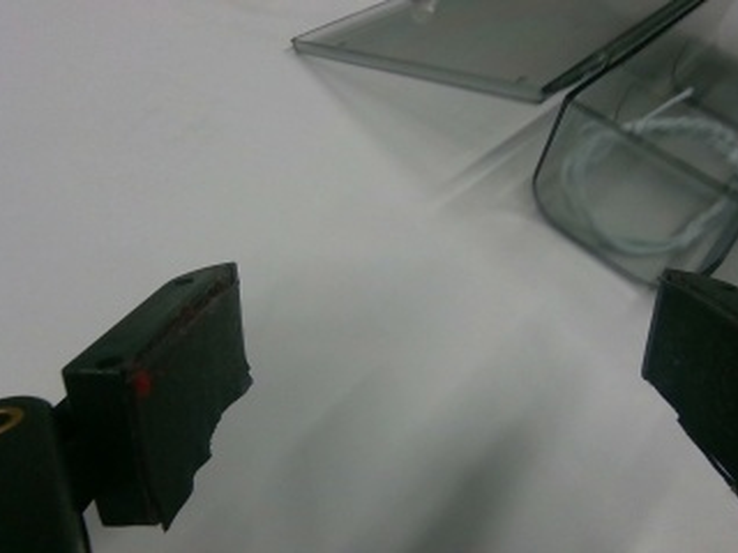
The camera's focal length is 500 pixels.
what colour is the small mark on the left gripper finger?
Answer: it's red.
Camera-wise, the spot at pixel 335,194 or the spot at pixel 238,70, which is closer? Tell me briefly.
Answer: The spot at pixel 335,194, by the look of it.
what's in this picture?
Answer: two dark gripper fingers are over a white surface, with a clear greyish container holding a pale coiled cord and a flat clear panel near the top right.
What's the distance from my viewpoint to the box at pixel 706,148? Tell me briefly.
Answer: Looks like 20.3 cm.
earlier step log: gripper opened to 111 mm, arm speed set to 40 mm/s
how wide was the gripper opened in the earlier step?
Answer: it was opened to 111 mm.
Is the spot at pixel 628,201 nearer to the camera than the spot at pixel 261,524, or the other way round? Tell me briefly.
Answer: the spot at pixel 261,524
